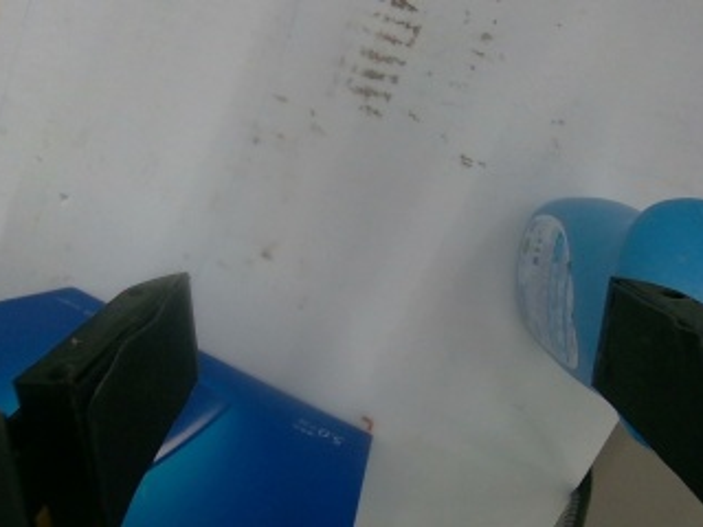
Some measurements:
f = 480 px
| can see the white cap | N |
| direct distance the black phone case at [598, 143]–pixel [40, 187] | no black phone case in view |
| pixel of the blue bottle | [640, 264] |
